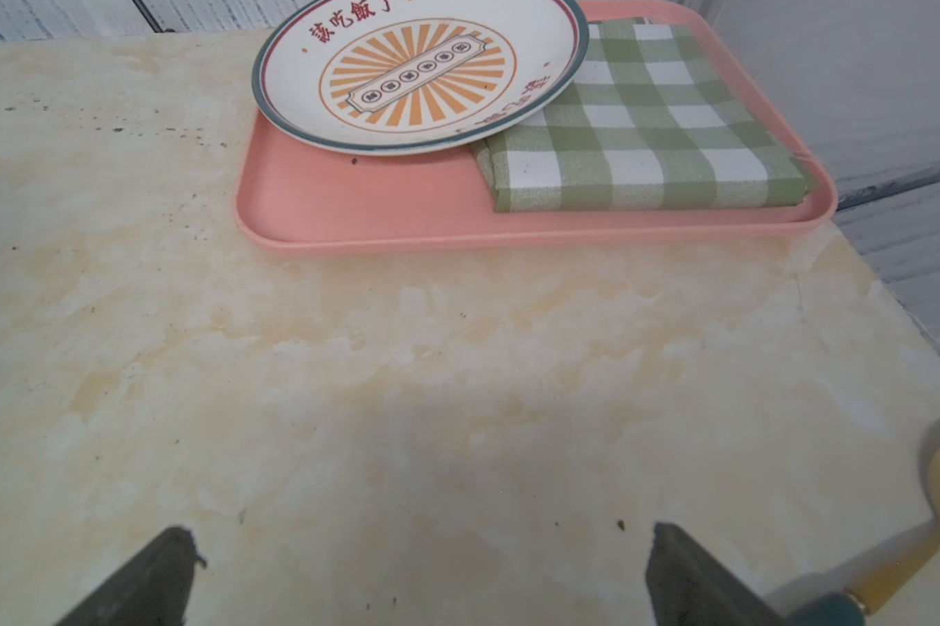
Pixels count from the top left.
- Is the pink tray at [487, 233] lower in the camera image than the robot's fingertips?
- no
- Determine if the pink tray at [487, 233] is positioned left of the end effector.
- no
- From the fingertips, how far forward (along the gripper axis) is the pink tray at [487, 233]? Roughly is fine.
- roughly 14 centimeters
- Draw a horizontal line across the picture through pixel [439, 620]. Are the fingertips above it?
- yes
